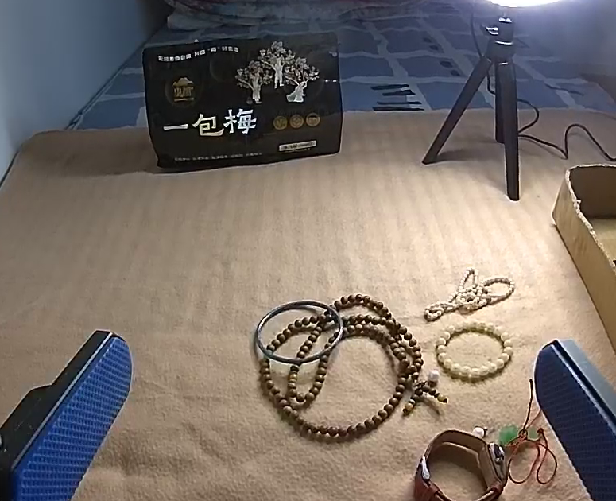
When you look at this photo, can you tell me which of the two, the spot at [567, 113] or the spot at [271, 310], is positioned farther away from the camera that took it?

the spot at [567, 113]

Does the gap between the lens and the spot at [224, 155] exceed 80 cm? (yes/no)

no

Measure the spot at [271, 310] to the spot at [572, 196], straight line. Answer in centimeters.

approximately 30.0 cm

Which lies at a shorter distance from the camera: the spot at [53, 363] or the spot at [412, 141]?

the spot at [53, 363]

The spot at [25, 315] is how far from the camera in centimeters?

approximately 41.1 cm

